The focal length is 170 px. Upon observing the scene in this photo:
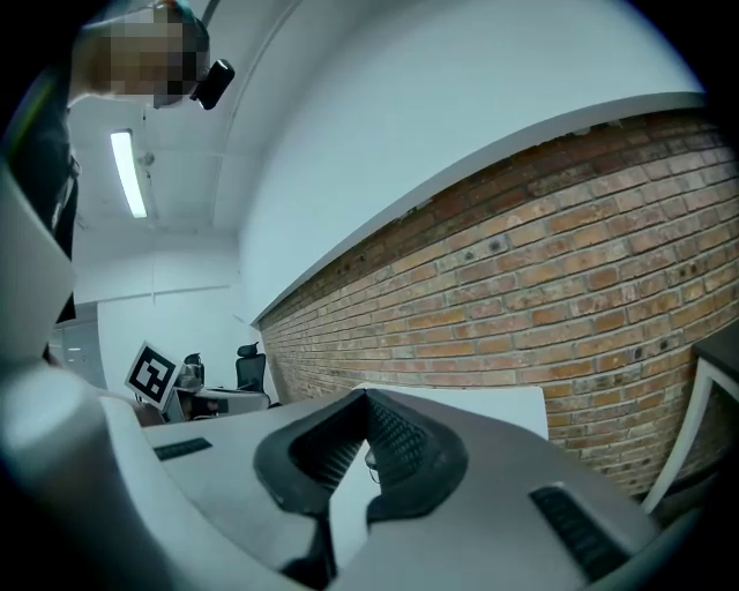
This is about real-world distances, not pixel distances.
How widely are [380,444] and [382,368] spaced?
2.395 feet

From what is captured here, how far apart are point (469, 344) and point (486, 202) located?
44.5 cm

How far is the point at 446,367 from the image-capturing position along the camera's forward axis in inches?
22.34

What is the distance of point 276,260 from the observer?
118.3 cm

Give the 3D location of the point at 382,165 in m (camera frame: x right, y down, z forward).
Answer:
(0.042, -0.436, 0.496)

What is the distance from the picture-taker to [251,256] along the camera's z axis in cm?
177.0

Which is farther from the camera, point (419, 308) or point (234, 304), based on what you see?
point (234, 304)

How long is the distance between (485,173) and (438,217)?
207mm

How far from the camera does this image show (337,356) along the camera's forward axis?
100.7 centimetres

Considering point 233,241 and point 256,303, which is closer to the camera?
point 256,303

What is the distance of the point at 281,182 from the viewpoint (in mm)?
1058

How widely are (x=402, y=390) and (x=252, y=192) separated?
250.4cm

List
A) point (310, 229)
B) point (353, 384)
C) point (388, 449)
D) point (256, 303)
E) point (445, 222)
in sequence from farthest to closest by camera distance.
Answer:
point (256, 303)
point (353, 384)
point (310, 229)
point (445, 222)
point (388, 449)

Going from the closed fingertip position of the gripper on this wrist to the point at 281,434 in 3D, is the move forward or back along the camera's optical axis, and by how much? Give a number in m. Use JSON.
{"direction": "back", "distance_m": 0.051}

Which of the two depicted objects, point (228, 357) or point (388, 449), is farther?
point (228, 357)

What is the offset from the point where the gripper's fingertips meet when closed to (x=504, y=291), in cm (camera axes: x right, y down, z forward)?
(39.1, -7.0, 32.3)

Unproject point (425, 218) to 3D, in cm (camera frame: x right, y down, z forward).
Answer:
(19.4, -27.6, 56.6)

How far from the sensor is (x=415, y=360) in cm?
65.4

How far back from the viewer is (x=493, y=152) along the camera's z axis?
1.032 ft

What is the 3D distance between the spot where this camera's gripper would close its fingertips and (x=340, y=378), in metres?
1.028

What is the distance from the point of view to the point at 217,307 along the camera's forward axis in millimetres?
2091

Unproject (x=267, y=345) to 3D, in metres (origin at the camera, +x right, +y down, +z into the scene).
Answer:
(-1.413, 0.667, 2.158)

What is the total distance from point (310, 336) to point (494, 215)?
1.252 m

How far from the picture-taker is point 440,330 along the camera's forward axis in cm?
57.6

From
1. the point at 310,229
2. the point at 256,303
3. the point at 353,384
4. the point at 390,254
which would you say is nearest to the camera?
the point at 390,254

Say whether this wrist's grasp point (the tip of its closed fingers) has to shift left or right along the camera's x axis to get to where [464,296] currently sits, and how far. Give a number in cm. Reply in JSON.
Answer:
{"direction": "right", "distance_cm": 30.5}

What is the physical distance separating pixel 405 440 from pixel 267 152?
2.196m
